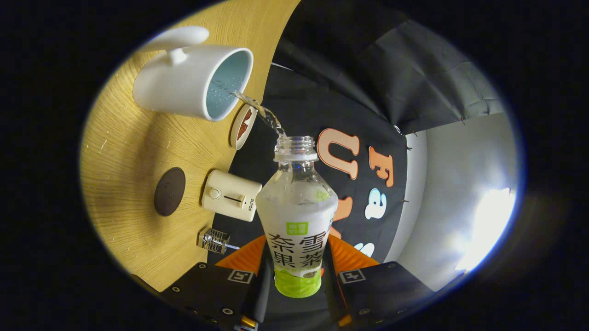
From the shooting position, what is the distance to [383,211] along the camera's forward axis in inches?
34.96

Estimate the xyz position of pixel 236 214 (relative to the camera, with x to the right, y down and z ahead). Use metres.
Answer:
(-0.146, 0.118, 0.323)

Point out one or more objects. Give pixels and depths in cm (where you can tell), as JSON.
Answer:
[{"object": "dark round coaster", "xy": [169, 191], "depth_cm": 16.6}, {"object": "clear bottle", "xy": [297, 216]}, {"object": "small round dish", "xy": [243, 126]}, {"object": "white cup", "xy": [193, 82]}, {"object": "wooden table", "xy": [124, 151]}, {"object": "cream box-shaped appliance", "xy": [231, 195], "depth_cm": 31.7}]

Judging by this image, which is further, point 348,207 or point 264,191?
point 348,207

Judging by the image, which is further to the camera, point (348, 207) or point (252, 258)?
point (348, 207)

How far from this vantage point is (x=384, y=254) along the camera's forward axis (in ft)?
2.855

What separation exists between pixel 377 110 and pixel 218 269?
1293 millimetres

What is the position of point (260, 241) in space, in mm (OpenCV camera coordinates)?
(-33, 71, 119)

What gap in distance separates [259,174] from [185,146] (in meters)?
0.436

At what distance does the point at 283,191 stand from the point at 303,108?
0.802 meters

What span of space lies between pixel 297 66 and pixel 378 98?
616 mm

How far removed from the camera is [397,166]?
1038 millimetres

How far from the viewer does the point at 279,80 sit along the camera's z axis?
0.742 m

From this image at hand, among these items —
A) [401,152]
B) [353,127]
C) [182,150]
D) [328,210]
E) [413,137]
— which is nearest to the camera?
[328,210]

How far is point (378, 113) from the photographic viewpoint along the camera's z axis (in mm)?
1005

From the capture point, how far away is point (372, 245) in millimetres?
813

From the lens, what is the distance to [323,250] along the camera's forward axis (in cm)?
10.4

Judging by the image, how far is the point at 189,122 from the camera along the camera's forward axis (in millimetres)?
185
